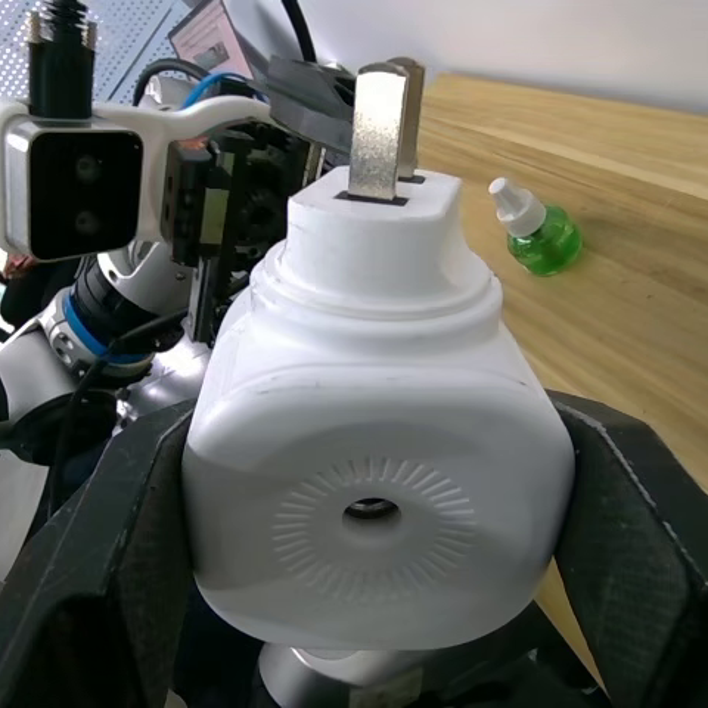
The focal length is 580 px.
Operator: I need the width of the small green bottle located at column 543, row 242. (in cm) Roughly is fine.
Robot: 4
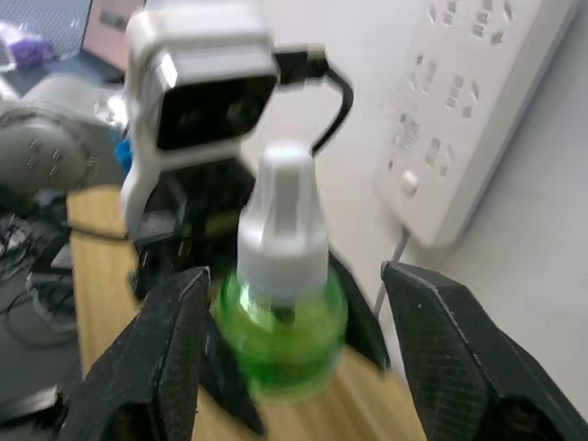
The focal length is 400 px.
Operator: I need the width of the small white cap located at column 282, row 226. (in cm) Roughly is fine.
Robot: 2
